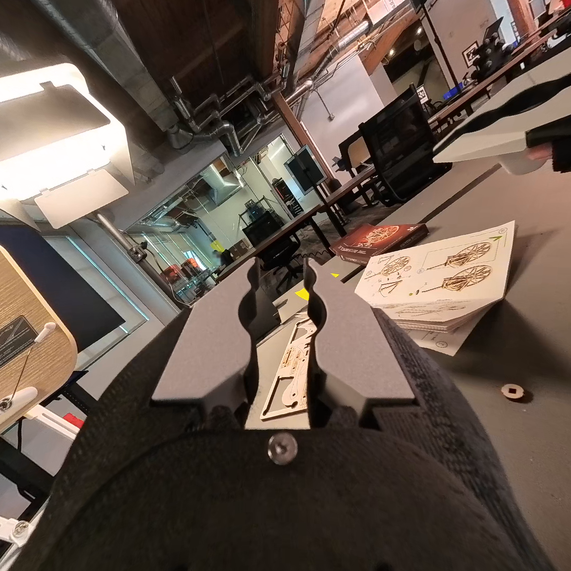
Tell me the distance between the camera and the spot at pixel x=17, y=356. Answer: 29.4 centimeters
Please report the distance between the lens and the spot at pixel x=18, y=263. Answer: 152.9 centimeters
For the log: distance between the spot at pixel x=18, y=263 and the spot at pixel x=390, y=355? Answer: 227.0 centimeters
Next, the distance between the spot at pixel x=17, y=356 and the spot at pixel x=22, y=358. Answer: 0.6 centimeters
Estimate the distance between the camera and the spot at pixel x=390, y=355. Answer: 7.6 centimeters
